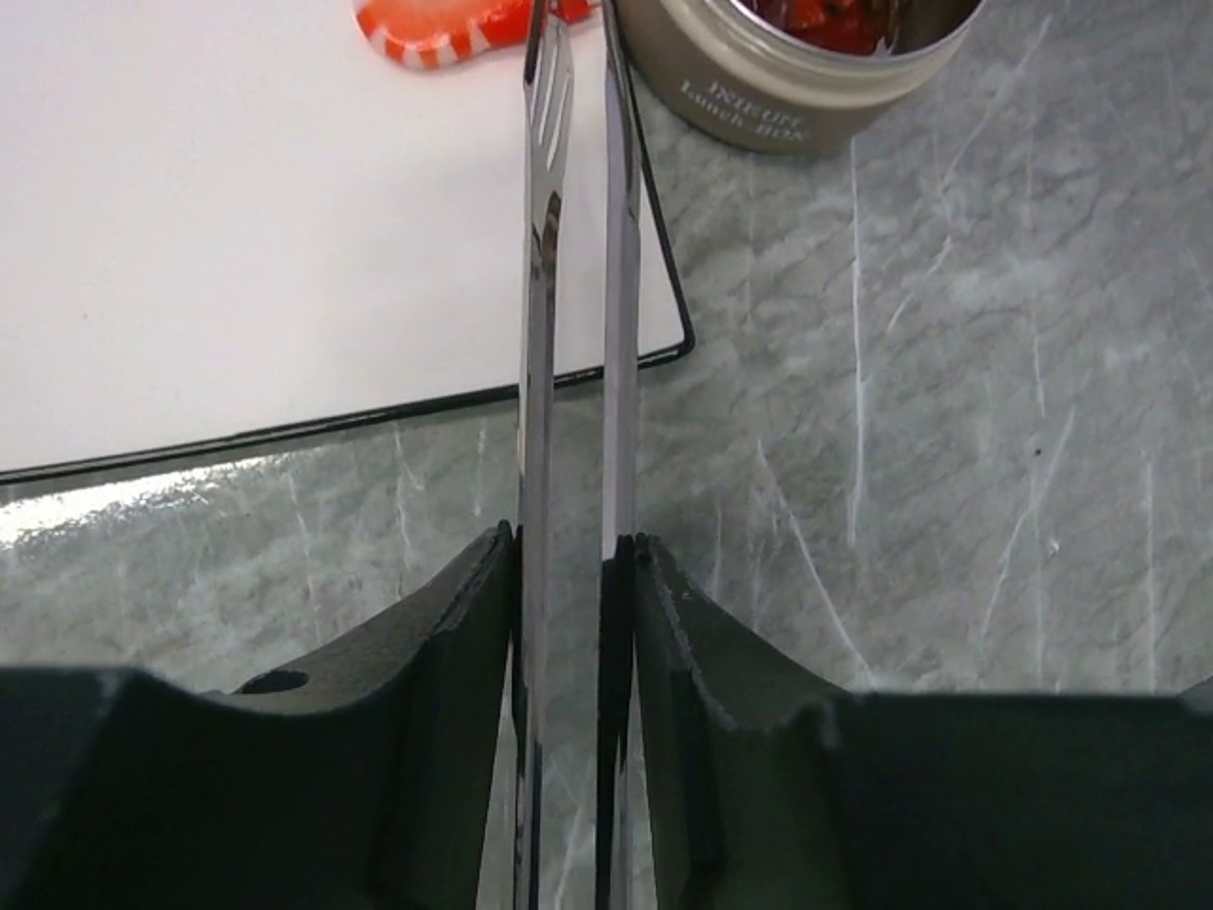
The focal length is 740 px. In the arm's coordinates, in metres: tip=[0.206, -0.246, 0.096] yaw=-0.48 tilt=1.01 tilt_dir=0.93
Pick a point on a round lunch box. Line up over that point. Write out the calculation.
Round lunch box: pixel (760, 90)
Where the gripper would land: (517, 544)
Error right in the image: about 0.060 m
Error up in the image: about 0.132 m
Image right, in the arm's axes = (cos(yaw), sin(yaw)) = (cos(-0.48), sin(-0.48)) = (0.887, -0.462)
Image up, in the arm's axes = (-sin(yaw), cos(yaw)) = (0.462, 0.887)
Move = error right * image right + error up * image up = 0.060 * (0.887, -0.462) + 0.132 * (0.462, 0.887) = (0.114, 0.089) m
Goal = tip + move = (0.206, -0.246) + (0.114, 0.089) = (0.320, -0.157) m
Distance to move = sqrt(0.114^2 + 0.089^2) = 0.145 m
Lined up before the move (within 0.02 m)? 0.145 >= 0.02, so no
